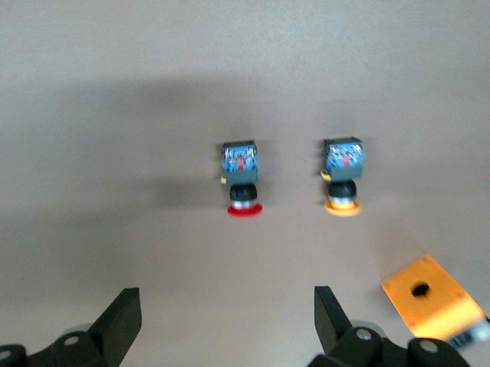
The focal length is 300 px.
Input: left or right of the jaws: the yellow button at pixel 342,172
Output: It's right for the yellow button at pixel 342,172.
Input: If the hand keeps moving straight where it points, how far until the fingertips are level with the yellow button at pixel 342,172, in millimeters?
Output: Approximately 137 mm.
